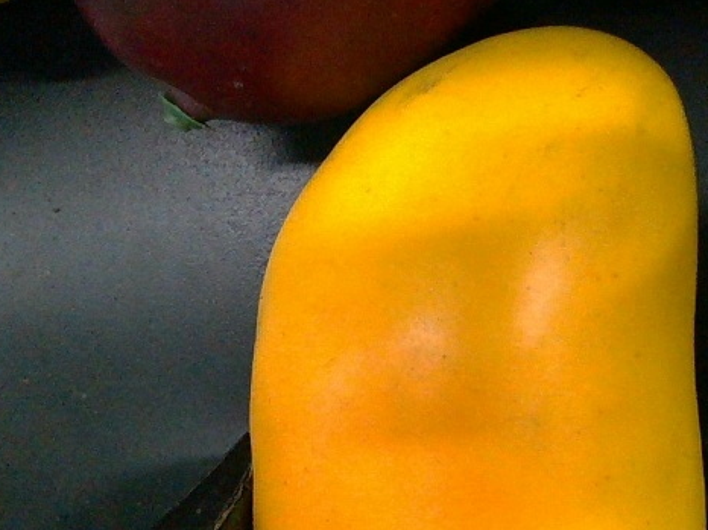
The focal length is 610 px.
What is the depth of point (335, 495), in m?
0.066
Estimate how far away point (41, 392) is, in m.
0.119
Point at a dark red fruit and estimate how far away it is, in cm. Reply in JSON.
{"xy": [297, 9], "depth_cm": 6.5}
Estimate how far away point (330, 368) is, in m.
0.068
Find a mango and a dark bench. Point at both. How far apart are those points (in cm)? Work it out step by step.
Mango: pixel (477, 374), depth: about 6.3 cm
Dark bench: pixel (67, 313), depth: about 11.8 cm
Gap in the image plane: about 7.5 cm
Depth gap = 11.8 - 6.3 = 5.5 cm
Distance = sqrt(gap in the image plane^2 + depth gap^2) = sqrt(7.5^2 + 5.5^2) = 9.3 cm
